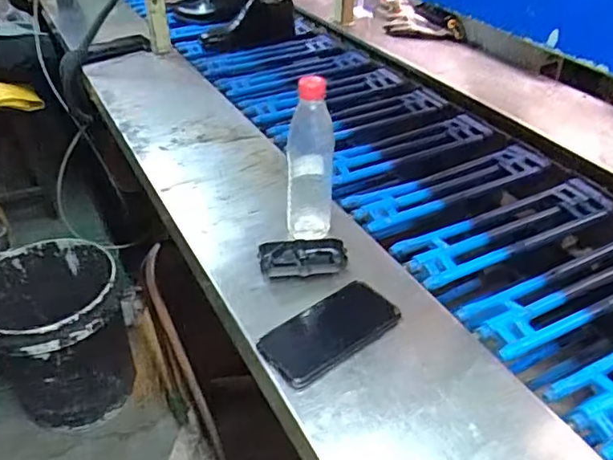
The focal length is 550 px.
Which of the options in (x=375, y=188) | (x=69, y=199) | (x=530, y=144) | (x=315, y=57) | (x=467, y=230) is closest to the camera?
(x=467, y=230)

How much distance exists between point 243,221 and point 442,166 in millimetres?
427

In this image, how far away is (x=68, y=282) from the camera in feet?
4.606

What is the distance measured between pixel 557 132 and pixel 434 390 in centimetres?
74.7

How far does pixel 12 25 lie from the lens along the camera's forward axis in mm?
1753

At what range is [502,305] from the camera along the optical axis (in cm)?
75.0

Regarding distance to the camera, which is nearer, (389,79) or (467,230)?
(467,230)

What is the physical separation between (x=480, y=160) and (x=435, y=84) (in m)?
0.329

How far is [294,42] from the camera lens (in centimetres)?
159.6

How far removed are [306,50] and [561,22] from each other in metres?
1.213

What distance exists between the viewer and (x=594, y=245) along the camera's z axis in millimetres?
856

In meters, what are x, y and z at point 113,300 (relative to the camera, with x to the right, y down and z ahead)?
(-0.422, 0.154, 1.208)

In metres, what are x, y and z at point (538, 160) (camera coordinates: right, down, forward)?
(0.438, -0.130, 1.054)

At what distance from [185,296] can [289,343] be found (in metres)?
0.808

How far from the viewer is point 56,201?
2140mm

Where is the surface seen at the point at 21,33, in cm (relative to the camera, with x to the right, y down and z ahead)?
(-92.1, -63.4, 177.4)

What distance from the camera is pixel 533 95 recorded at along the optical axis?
125.4 cm

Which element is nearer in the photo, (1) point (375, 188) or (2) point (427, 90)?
(1) point (375, 188)

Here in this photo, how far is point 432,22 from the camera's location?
153.7cm

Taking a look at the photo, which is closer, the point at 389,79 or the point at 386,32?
the point at 389,79

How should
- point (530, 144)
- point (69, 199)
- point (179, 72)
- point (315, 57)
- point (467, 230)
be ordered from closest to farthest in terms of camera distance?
point (467, 230)
point (530, 144)
point (179, 72)
point (315, 57)
point (69, 199)

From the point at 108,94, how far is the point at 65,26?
3.141 ft

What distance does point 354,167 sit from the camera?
1.033m
